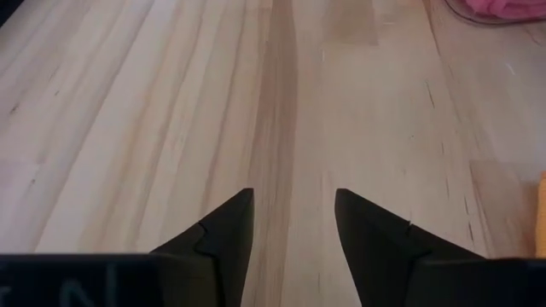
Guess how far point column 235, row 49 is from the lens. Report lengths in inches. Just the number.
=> 9.0
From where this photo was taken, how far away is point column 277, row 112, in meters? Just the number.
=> 0.196
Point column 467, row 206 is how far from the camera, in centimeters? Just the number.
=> 16.0
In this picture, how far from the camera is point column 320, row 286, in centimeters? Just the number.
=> 14.2
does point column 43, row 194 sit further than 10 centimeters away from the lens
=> yep
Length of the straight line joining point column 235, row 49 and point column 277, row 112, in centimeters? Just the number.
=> 7.5
